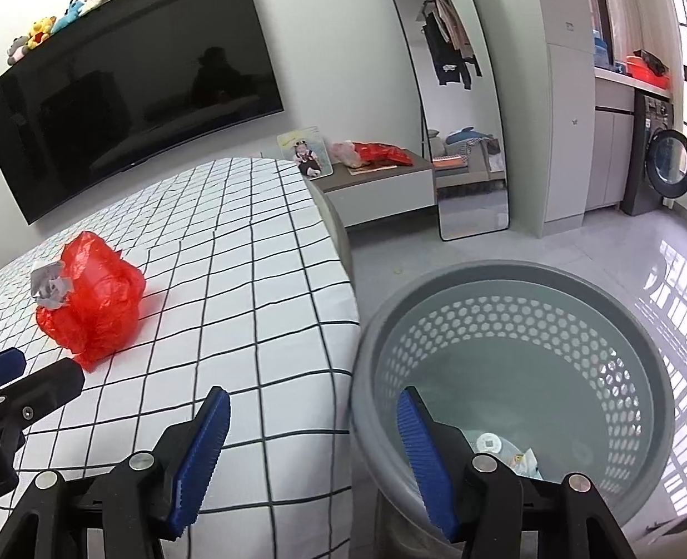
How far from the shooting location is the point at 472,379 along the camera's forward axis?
374mm

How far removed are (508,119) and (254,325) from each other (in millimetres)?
1692

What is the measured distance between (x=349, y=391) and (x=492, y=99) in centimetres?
167.5

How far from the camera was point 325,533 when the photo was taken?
6.22 inches

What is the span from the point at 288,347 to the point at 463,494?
175 millimetres

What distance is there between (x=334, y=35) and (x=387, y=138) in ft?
1.852

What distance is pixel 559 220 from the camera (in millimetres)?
1522

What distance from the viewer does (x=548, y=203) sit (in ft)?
4.729

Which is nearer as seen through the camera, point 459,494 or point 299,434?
point 459,494

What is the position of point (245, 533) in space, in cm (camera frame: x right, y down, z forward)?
(-4.6, 12.3, 12.9)

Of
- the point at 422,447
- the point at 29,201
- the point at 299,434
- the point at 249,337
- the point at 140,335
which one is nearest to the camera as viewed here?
the point at 422,447

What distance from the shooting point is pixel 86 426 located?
0.189 meters

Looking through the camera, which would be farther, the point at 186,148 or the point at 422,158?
the point at 422,158

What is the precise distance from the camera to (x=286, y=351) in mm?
224

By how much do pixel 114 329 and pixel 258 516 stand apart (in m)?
0.204

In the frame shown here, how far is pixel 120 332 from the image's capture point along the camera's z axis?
248mm

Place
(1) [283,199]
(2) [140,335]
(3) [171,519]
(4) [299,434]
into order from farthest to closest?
1. (1) [283,199]
2. (2) [140,335]
3. (4) [299,434]
4. (3) [171,519]

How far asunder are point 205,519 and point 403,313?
0.221 meters

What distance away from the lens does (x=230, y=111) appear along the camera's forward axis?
128.2 centimetres

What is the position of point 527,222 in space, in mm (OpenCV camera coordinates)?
(974, -321, 1608)

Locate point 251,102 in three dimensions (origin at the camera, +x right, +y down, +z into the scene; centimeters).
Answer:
(-37.1, -76.4, 128.4)

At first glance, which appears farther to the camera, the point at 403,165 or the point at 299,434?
the point at 403,165

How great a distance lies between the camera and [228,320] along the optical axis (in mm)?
261
